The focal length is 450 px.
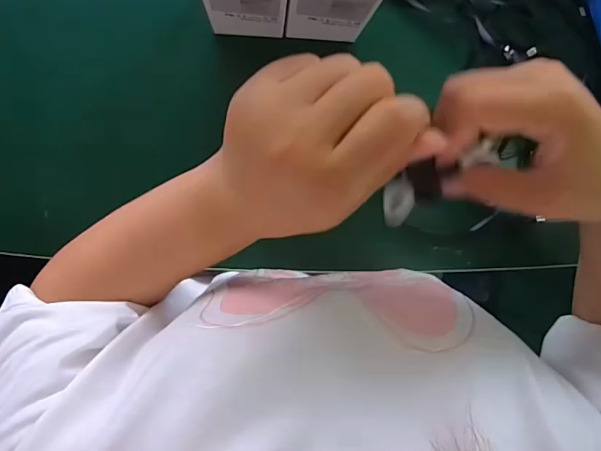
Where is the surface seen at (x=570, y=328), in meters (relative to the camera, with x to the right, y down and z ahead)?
(0.213, 0.086, 0.304)

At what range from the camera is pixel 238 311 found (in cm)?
24.9

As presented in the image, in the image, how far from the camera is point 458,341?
234mm

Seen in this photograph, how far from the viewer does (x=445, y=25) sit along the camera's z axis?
35.9cm

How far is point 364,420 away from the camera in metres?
0.20

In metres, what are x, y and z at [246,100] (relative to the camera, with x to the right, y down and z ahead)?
(-0.025, -0.057, 0.200)

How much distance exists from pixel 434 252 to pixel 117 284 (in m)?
0.27

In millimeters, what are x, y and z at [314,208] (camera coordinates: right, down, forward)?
(6, -8, 204)

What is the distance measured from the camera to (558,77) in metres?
0.17

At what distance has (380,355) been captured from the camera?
0.23 meters

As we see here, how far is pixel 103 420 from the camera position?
0.19 m

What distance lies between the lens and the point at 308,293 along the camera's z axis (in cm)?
26.8

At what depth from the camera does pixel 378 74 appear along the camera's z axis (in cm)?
18.2
